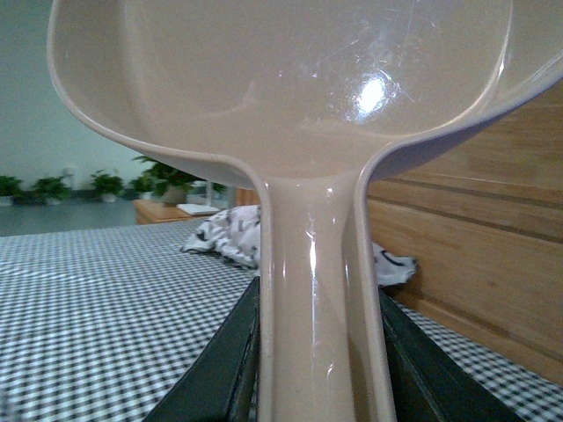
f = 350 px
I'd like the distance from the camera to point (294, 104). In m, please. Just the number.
0.167

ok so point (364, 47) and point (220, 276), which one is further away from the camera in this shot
point (220, 276)

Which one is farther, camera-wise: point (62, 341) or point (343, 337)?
point (62, 341)

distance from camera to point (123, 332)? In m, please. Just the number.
0.680

